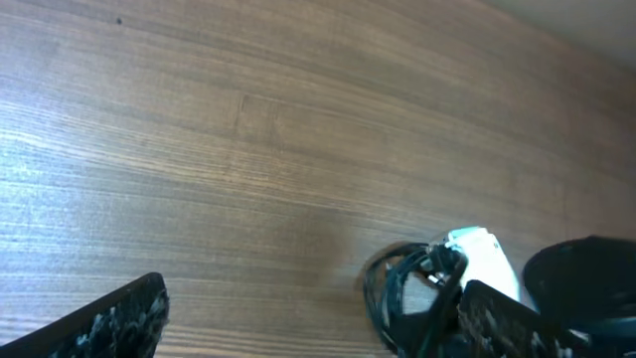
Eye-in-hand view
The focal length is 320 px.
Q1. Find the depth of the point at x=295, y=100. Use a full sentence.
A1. From where the picture was taken, the point at x=295, y=100 is about 35.3 cm away.

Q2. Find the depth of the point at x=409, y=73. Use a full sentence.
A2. From where the picture was taken, the point at x=409, y=73 is about 42.5 cm away.

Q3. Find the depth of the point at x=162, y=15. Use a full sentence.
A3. From where the picture was taken, the point at x=162, y=15 is about 32.3 cm away.

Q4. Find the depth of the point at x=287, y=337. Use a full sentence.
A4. From where the picture was taken, the point at x=287, y=337 is about 28.9 cm away.

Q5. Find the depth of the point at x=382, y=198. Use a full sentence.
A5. From where the picture was taken, the point at x=382, y=198 is about 36.1 cm away.

